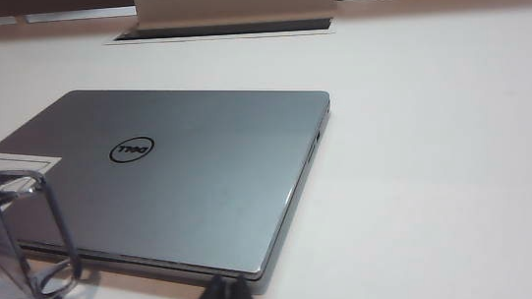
1. In a selfie-style mirrored version of this photo, is the laptop on the right side?
yes
2. If only the gripper can be moved, which way, right or left, should it go in the camera image to line up with the laptop?
left
